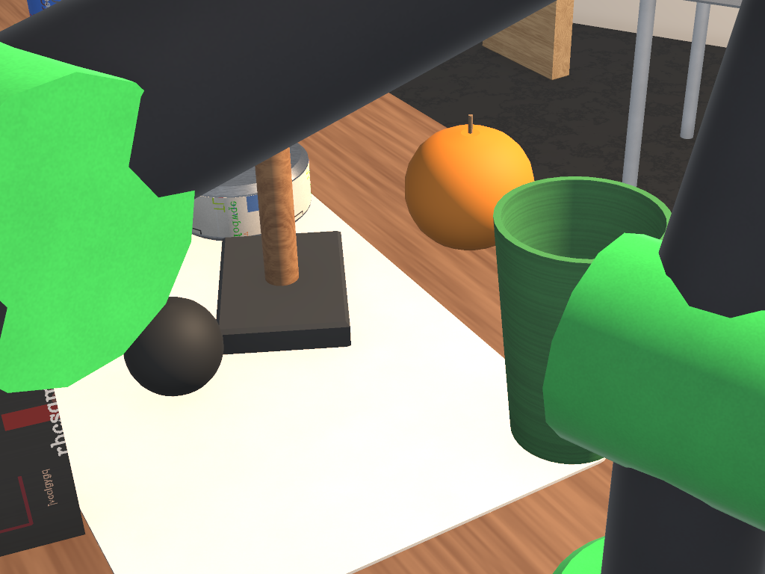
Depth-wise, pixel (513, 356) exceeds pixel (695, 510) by 15.4 cm.
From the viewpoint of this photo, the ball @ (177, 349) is 51.0 cm away.
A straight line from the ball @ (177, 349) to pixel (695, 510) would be 26.1 cm long.
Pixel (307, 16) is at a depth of 23.6 cm.
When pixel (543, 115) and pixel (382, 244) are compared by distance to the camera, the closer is pixel (382, 244).
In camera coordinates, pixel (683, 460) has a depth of 30.4 cm.
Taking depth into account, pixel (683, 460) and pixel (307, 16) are 15.4 cm apart.
